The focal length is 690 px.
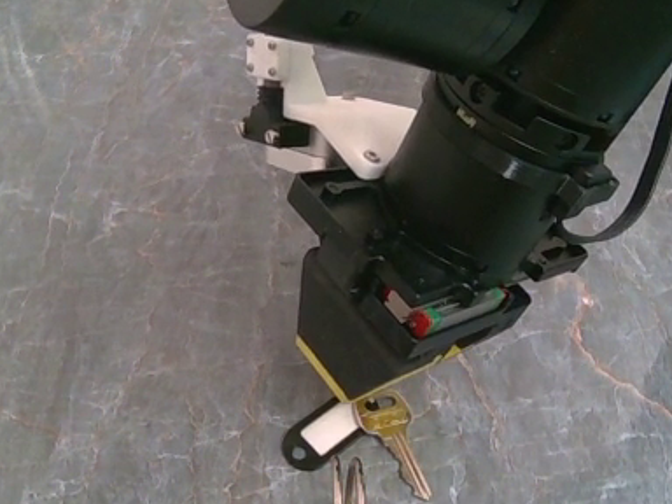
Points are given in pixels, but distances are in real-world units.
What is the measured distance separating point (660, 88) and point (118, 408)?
425 mm

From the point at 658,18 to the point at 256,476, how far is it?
21.1 centimetres

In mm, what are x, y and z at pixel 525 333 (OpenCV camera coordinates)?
(93, 40, 334)

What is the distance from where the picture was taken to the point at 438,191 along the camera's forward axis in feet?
0.698

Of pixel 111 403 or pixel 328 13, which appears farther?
pixel 111 403

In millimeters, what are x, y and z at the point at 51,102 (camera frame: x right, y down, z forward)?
(-183, -96, 452)

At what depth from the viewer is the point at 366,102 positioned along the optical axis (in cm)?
27.4

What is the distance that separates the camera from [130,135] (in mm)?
432

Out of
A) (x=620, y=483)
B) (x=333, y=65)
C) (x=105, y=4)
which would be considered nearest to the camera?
(x=620, y=483)

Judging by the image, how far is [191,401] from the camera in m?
0.298

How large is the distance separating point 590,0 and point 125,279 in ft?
0.835

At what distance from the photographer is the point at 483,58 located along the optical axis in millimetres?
169

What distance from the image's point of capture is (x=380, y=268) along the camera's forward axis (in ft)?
0.688

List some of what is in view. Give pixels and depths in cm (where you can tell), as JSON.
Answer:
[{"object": "brass key", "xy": [398, 438], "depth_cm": 28.8}, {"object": "thin metal ring", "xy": [343, 503]}]

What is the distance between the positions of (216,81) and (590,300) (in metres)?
0.283

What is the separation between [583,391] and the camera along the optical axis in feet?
1.023

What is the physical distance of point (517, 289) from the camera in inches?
9.71

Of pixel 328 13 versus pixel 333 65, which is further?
pixel 333 65
